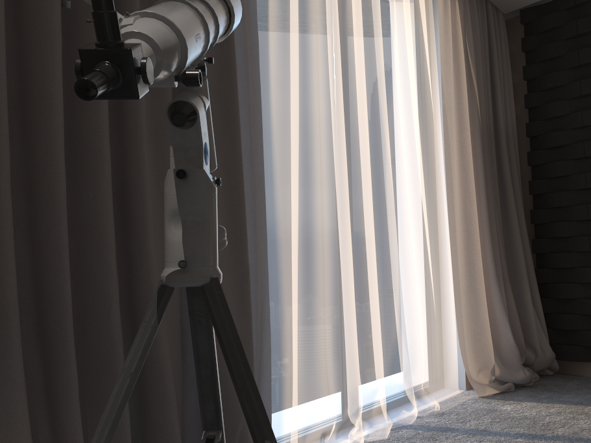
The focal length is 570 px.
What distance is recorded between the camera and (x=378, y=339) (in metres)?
2.46

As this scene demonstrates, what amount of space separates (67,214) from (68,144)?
0.18m

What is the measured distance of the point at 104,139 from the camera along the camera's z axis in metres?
1.52

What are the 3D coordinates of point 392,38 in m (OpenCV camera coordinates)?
(0.48, -0.90, 2.78)

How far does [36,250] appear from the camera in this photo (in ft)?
4.69

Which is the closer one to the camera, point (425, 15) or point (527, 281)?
point (425, 15)

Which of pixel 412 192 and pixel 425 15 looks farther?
pixel 425 15

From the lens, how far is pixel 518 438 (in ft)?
7.62

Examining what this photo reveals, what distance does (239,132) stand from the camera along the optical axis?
1.82 meters

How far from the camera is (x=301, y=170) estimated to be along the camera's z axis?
2290 mm

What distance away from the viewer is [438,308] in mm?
3036

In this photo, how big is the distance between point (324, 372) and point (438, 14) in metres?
2.40

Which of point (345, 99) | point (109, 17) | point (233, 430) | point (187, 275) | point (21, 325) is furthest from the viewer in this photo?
point (345, 99)

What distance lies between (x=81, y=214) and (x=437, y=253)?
2.03 metres

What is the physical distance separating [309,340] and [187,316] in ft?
2.11

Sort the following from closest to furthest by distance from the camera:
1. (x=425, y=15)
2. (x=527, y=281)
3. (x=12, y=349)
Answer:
(x=12, y=349), (x=425, y=15), (x=527, y=281)

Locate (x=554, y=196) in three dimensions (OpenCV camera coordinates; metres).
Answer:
(1.69, -0.17, 3.55)

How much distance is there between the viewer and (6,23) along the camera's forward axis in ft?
4.92

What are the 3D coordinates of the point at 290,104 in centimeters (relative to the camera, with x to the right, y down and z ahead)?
(-2, -44, 218)

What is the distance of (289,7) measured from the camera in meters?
2.22

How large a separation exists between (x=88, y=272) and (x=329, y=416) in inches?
47.7

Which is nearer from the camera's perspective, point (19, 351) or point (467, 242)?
point (19, 351)

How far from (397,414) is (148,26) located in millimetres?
2314
